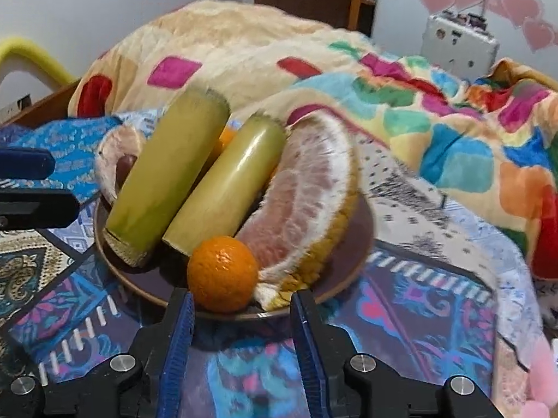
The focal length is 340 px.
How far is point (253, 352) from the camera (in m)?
0.169
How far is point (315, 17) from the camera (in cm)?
220.1
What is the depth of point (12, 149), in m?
0.153
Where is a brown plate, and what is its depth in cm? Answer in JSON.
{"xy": [153, 281], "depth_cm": 18.5}
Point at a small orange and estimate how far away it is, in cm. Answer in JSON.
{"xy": [222, 269], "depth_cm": 15.4}
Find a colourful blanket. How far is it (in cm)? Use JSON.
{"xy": [504, 143], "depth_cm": 46.6}
